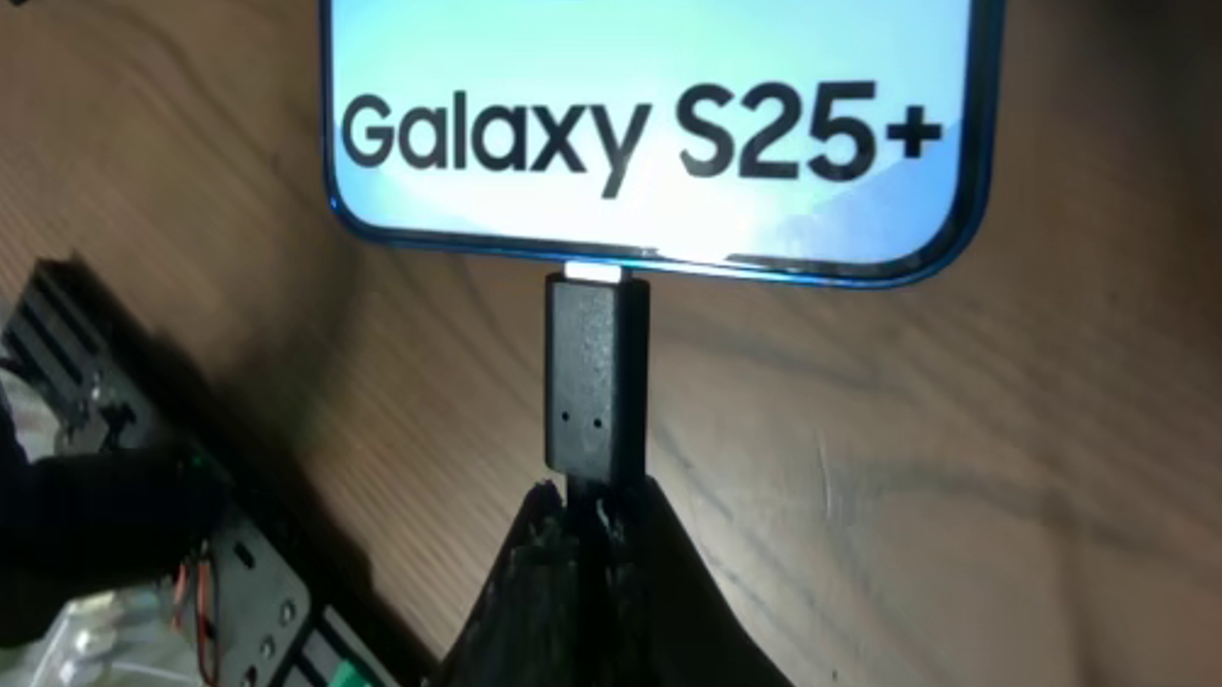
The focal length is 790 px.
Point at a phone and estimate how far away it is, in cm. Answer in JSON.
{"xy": [663, 18], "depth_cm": 7.9}
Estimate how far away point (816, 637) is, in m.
0.264
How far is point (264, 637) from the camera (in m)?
0.342
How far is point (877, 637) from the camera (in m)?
0.255
